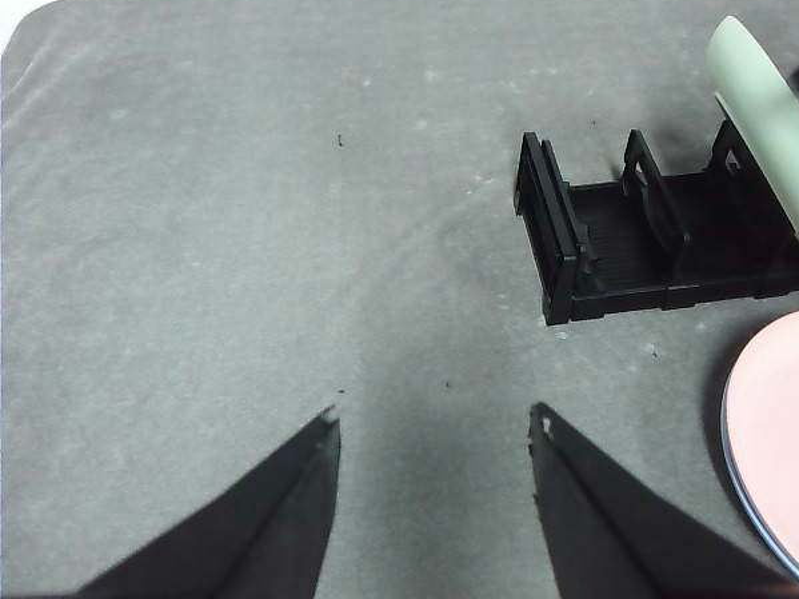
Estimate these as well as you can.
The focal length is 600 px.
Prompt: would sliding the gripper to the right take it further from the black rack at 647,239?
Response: No

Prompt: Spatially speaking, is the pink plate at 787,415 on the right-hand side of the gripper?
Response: Yes

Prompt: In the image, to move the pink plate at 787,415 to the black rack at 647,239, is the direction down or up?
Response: Up

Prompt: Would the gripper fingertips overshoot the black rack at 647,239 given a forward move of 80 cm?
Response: Yes

